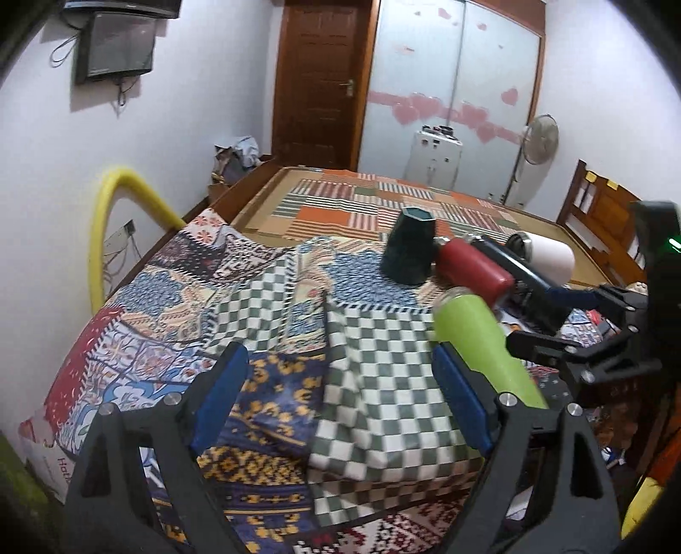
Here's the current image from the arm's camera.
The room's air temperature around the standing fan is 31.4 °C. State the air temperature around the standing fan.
The air temperature around the standing fan is 31.4 °C.
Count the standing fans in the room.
One fan
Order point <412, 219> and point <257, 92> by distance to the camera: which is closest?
Point <412, 219>
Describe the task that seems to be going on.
A robot appears to be handling or sorting cups and bottles on a cloth-covered surface.
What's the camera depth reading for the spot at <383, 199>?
About 42.1 inches
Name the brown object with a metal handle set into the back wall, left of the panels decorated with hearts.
Door
